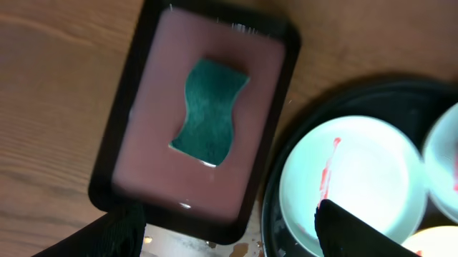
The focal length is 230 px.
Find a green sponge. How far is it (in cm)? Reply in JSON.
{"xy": [215, 83], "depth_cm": 27.2}
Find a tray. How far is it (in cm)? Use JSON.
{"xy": [408, 102], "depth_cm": 30.3}
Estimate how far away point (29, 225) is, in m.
0.299
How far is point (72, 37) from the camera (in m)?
0.299
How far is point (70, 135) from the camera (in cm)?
30.0
